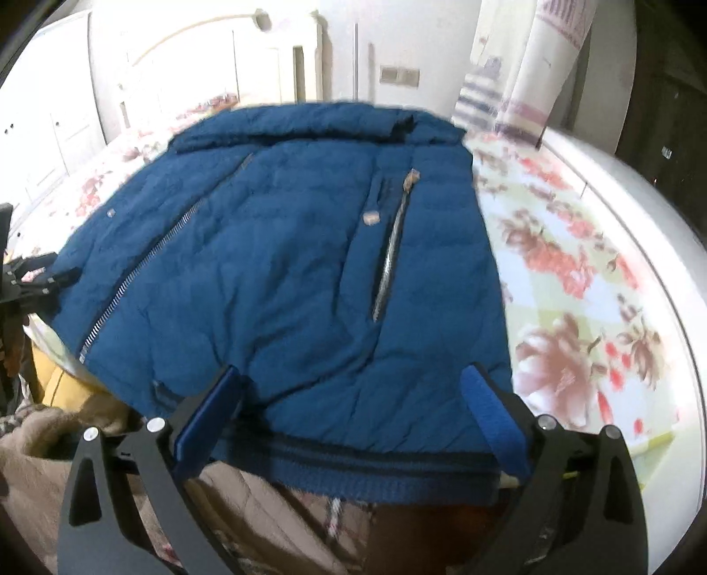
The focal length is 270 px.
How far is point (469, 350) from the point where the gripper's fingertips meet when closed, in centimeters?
6.0

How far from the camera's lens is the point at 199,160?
0.310 m

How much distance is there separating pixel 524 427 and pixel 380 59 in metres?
1.335

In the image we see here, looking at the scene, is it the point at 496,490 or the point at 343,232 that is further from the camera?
the point at 343,232

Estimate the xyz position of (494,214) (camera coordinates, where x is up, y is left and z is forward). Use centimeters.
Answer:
(8.3, -15.2, 25.9)

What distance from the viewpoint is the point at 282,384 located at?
119 mm

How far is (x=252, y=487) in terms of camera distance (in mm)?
184

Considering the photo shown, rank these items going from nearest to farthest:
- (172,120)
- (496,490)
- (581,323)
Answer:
(496,490), (581,323), (172,120)

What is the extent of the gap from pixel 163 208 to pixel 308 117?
0.775 ft

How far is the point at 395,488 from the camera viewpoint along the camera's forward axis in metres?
0.089

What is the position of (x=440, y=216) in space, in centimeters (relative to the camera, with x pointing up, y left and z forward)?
(6.0, -7.0, 20.8)

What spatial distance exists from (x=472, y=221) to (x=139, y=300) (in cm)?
25.4

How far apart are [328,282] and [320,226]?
0.054m

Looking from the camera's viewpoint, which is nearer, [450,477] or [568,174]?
[450,477]

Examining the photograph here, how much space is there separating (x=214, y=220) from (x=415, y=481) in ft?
0.750

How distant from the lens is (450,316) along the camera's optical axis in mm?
147

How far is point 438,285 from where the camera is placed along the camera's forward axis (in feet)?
0.535

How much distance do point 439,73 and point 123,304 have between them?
1322 millimetres

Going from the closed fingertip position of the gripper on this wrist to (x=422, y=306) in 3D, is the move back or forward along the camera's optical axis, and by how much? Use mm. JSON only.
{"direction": "forward", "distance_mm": 24}

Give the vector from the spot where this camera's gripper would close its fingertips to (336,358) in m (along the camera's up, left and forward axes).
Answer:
(0.004, 0.009, 0.002)

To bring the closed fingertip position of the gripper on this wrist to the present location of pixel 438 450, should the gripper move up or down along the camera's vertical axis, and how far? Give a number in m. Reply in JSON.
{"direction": "down", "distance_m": 0.032}

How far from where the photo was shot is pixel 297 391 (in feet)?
0.391

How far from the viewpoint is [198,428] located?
0.229 ft

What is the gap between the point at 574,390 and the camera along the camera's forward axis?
0.433ft

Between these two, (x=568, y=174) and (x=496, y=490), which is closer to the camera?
(x=496, y=490)

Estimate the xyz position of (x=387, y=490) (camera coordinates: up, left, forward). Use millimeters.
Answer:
(-81, -14, 89)

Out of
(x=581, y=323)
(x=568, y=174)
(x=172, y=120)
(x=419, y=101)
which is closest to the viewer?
(x=581, y=323)
